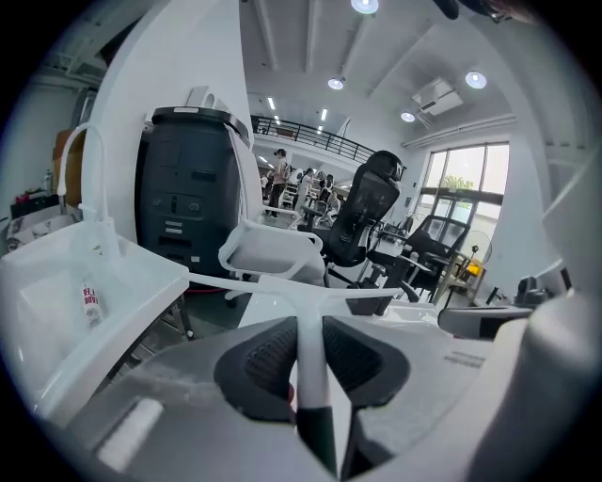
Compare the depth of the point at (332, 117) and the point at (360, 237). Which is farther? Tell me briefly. Probably the point at (332, 117).
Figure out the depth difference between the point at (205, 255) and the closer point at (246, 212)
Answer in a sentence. My estimate is 22.1 cm.
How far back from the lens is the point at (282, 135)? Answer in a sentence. The camera is 464.8 cm from the point at (282, 135).
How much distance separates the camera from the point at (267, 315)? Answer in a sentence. The camera is 27.5 cm from the point at (267, 315).
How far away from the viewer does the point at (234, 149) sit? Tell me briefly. Roughly 39.4 cm.
